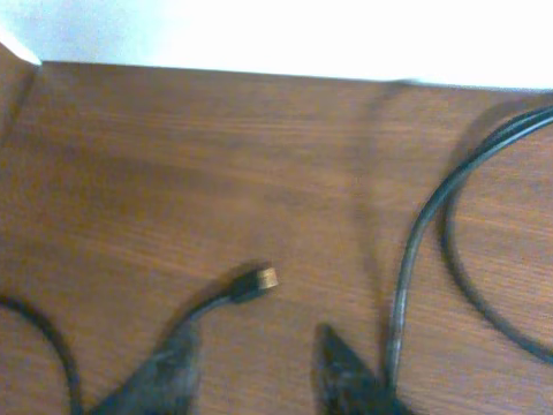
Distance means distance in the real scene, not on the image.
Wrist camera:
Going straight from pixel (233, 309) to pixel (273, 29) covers 169 millimeters.
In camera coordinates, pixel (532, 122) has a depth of 216 millimeters.
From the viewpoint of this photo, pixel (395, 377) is 190 millimeters away.
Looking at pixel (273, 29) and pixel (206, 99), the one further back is pixel (206, 99).
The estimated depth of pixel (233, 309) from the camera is 218 millimeters.
